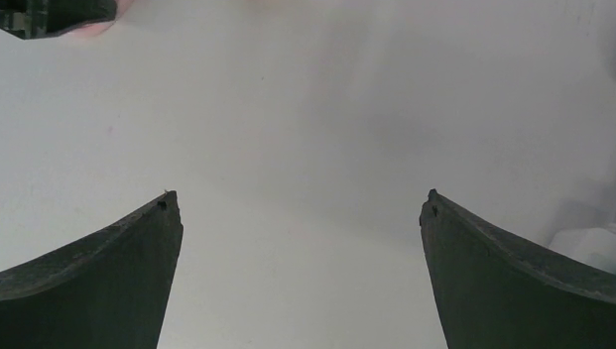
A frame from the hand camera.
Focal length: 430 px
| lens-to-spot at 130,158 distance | 27.8 centimeters |
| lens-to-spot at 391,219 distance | 26.2 centimeters |
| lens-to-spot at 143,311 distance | 11.3 centimeters |
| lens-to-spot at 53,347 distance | 7.3 centimeters |
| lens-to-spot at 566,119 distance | 26.8 centimeters |
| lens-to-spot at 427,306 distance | 25.2 centimeters |
